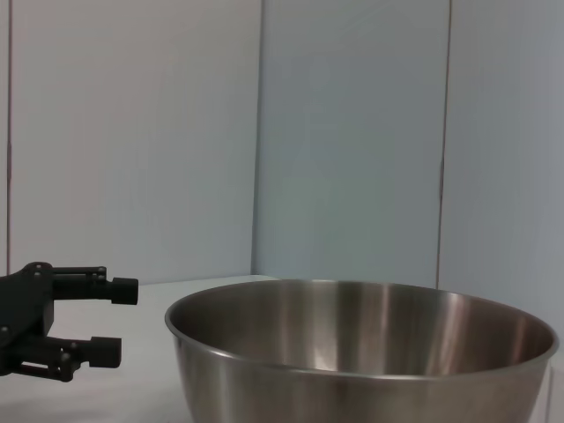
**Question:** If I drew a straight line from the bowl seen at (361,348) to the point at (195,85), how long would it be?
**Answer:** 620 millimeters

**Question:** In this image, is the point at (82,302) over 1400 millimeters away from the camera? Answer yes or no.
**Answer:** no

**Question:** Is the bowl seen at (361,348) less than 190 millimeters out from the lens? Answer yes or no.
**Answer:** no

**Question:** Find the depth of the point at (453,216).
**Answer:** 692 millimeters

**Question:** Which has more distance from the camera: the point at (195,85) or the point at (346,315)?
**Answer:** the point at (195,85)

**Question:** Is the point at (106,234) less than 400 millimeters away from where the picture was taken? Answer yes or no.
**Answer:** no

